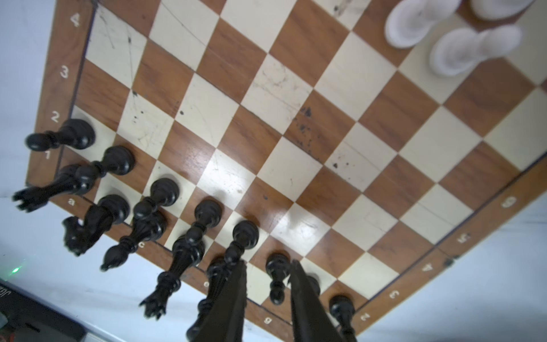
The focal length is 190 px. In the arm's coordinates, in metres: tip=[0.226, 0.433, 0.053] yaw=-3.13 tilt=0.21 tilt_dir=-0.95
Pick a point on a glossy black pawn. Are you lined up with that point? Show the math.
Glossy black pawn: at (277, 276)
Spot straight below the gripper: (268, 239)
Gap right in the picture ≈ 0.006 m
Gap up in the picture ≈ -0.015 m
Picture right, in the arm's axes = (cos(yaw), sin(yaw)) = (cos(-3.13), sin(-3.13)) = (-1.000, -0.012)
Picture up, in the arm's axes = (-sin(yaw), cos(yaw)) = (0.012, -1.000)
Move = gap right × picture right + gap up × picture up = 0.006 × (-1.000, -0.012) + (-0.015) × (0.012, -1.000) = (-0.006, 0.015) m
Target = tip + move = (0.226, 0.433) + (-0.006, 0.015) = (0.220, 0.448) m
Distance to move = √((-0.006)² + 0.015²) = 0.016 m
Lined up (within 0.02 m)? 0.016 < 0.02, so yes
